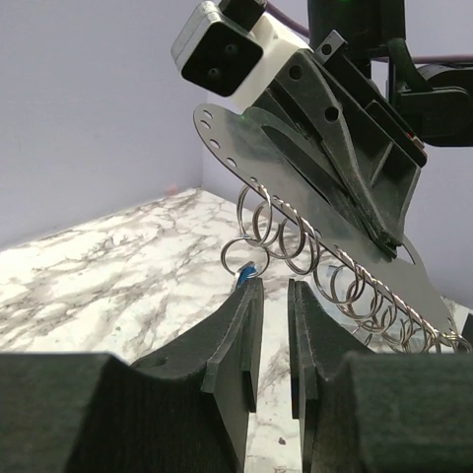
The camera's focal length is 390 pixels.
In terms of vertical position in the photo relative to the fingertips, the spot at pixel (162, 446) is further down.
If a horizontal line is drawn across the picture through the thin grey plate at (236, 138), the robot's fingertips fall below it.
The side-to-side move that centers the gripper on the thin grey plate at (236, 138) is 0.015 metres to the left.
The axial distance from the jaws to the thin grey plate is 0.041 metres.
